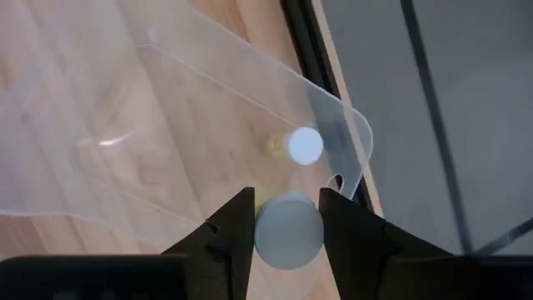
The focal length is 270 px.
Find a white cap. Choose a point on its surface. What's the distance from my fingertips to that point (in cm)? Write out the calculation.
Where the fingertips would meet: pixel (292, 197), depth: about 10.9 cm
White cap: pixel (304, 142), depth: about 19.3 cm
Forward = object depth - fingertip depth = 19.3 - 10.9 = 8.4 cm
Right of the fingertips: about 1.7 cm
Down from the fingertips: about -2.5 cm
Total distance = sqrt(forward^2 + right^2 + down^2) = sqrt(8.4^2 + 1.7^2 + (-2.5)^2) = 8.9 cm
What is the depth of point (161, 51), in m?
0.225
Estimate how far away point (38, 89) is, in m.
0.201
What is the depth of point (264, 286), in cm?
25.9
